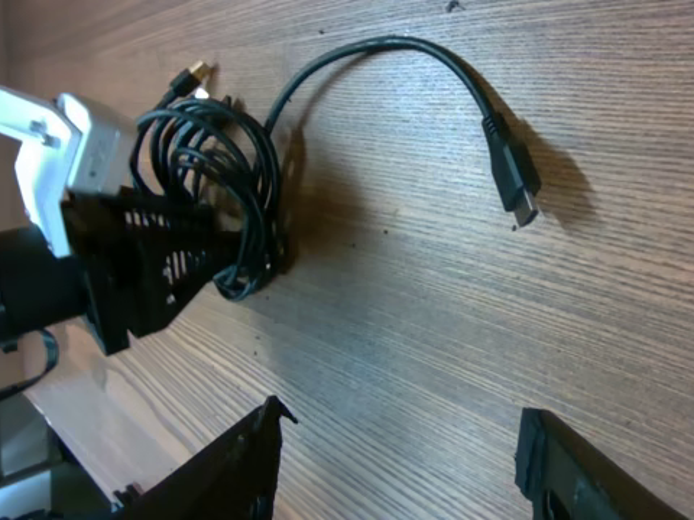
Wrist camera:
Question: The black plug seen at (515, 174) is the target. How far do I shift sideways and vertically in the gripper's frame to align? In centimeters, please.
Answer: Right 4.4 cm / up 2.4 cm

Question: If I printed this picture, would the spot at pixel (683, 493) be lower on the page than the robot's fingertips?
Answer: Yes

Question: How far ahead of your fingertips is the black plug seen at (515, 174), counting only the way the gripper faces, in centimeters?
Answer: 11.5 cm

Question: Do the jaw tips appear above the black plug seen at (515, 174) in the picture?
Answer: No

